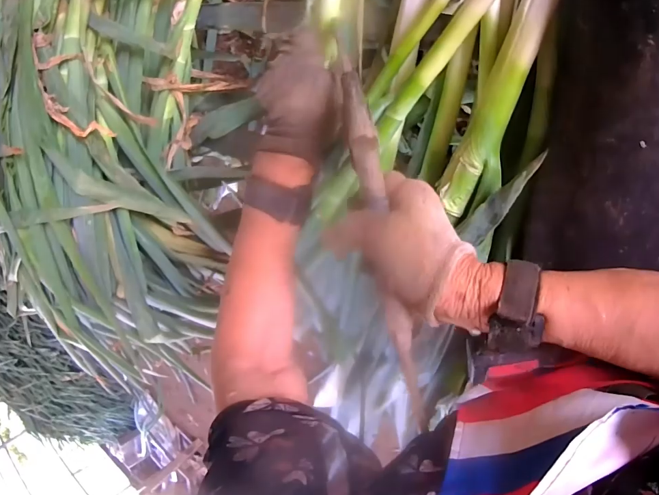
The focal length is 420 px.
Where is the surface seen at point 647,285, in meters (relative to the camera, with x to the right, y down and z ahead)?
(0.198, 0.027, 0.207)

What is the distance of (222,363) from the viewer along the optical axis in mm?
354

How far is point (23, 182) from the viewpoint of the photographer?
1.441ft

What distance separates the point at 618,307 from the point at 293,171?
0.272m

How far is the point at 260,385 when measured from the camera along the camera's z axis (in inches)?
13.45

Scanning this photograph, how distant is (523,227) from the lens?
1.042ft

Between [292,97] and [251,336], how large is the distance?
0.692 feet

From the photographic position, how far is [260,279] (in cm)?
36.7

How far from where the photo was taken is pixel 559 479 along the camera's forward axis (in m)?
0.169

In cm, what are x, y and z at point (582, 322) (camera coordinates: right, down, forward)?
(15.8, 4.9, 22.6)

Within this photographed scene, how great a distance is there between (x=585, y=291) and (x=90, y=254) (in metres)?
0.539

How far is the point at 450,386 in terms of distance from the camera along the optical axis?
1.326 ft

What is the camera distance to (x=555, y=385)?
268 millimetres

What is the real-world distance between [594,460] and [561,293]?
0.348ft

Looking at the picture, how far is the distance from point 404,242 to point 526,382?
6.33 inches

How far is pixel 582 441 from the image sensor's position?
6.92 inches

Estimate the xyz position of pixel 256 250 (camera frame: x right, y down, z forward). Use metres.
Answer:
(-0.065, 0.003, 0.367)
